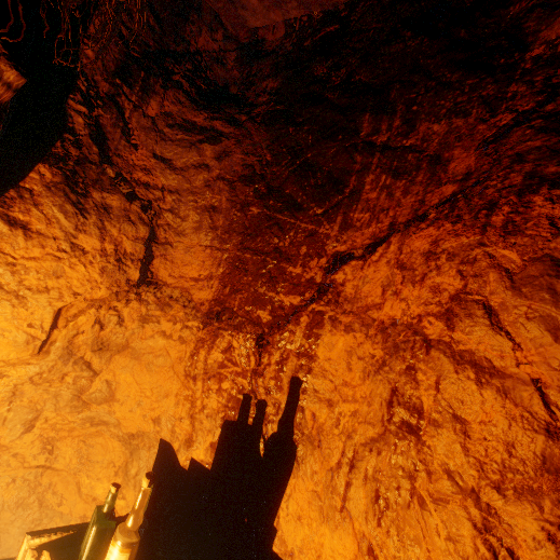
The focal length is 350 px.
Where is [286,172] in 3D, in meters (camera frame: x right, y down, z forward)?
(0.04, -0.77, 2.46)

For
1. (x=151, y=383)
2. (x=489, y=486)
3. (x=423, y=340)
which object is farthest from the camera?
(x=151, y=383)

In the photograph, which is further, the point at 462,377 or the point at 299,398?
the point at 299,398

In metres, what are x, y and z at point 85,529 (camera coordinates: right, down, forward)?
(-0.95, 1.21, 1.64)

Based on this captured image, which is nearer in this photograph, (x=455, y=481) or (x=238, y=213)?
(x=455, y=481)

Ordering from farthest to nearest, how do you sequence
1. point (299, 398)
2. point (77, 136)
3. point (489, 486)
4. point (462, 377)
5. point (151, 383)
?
point (151, 383) → point (77, 136) → point (299, 398) → point (462, 377) → point (489, 486)

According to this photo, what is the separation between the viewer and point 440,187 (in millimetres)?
1642

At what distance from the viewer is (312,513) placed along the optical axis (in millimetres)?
1654

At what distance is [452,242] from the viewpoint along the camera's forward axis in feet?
4.62

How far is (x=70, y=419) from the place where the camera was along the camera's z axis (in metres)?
2.47

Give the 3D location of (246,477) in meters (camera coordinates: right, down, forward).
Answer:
(-0.20, 1.14, 1.98)

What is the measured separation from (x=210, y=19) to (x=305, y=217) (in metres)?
1.97

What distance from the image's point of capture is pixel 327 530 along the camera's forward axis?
1.52 meters

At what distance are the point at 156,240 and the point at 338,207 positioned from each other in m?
1.32

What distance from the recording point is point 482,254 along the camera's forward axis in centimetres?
128

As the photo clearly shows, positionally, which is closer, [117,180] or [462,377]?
[462,377]

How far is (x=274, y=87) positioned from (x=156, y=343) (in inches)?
84.4

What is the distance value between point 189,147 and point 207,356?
1562mm

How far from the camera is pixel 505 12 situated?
1706 millimetres

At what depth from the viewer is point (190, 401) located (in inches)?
89.6

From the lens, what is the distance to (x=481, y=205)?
1383mm

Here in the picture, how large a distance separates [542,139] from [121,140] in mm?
2376

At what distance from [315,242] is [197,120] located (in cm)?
142
